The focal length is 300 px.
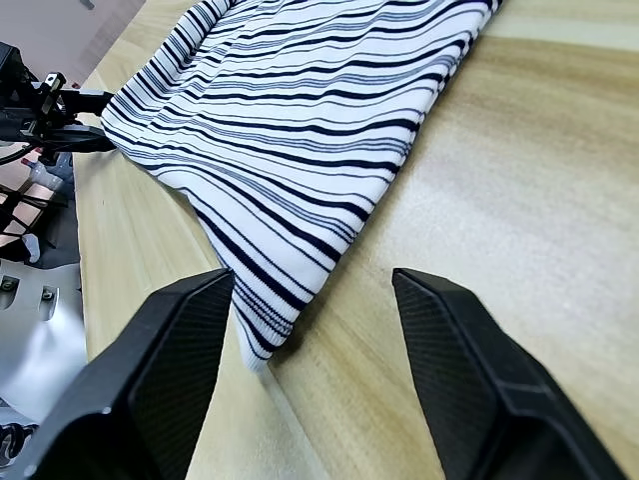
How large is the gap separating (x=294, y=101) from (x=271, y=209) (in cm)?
7.8

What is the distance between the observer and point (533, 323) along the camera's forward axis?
0.274 ft

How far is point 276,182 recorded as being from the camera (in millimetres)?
153

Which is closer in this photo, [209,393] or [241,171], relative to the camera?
[209,393]

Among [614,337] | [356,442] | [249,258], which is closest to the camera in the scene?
[614,337]

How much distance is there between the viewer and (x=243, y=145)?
0.619ft

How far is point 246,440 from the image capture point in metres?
0.120

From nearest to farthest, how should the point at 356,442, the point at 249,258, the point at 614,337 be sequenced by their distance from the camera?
the point at 614,337 < the point at 356,442 < the point at 249,258

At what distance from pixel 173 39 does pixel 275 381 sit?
0.366 m

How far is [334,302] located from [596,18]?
0.453 ft

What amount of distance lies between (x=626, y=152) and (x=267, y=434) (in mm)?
150

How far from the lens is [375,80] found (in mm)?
143

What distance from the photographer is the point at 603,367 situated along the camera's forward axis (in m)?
0.072

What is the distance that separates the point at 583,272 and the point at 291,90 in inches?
6.84

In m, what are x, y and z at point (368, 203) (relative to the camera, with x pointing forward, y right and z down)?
(0.122, 0.020, -0.022)

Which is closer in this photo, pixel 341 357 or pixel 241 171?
pixel 341 357

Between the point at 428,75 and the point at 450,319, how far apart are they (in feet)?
0.365

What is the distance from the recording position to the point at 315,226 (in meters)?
0.127

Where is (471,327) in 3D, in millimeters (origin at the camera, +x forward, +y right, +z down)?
(61, 31, 14)

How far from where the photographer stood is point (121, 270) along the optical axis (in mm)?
234

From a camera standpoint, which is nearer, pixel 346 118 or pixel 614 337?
pixel 614 337

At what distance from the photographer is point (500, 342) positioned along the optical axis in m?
0.059

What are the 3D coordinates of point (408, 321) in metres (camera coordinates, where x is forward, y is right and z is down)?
(0.091, 0.027, 0.019)
